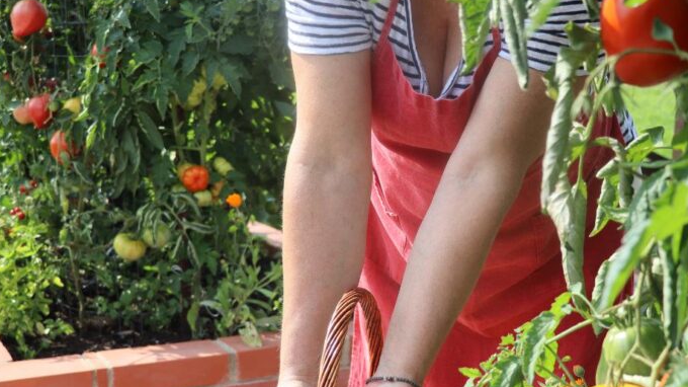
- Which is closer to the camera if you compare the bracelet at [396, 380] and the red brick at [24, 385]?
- the bracelet
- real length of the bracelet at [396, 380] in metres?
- 0.06 m
